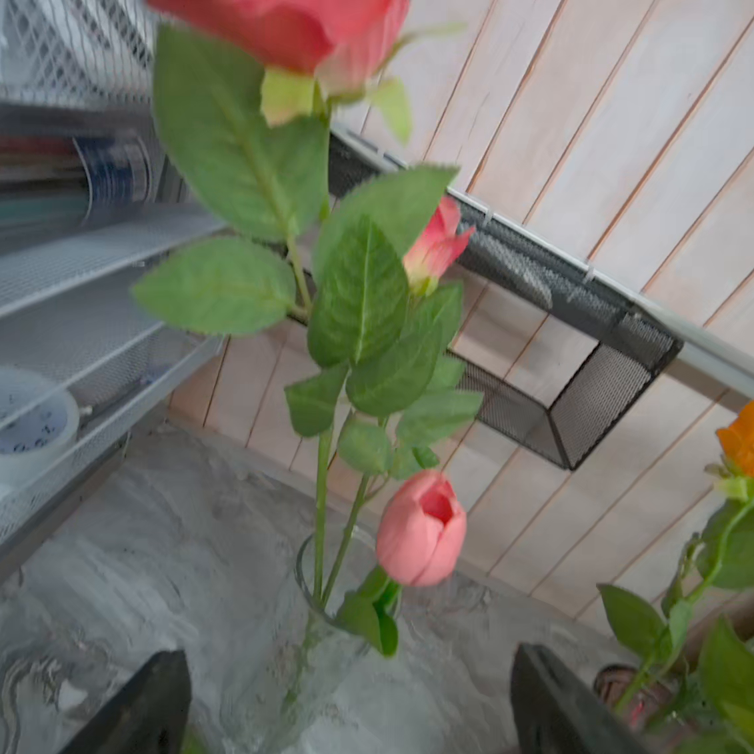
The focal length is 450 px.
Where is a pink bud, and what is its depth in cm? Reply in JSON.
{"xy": [425, 518], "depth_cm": 17.0}
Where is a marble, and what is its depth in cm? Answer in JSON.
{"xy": [159, 571], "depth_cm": 44.8}
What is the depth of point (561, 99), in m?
0.40
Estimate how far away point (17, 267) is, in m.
0.22
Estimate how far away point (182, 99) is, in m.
0.13
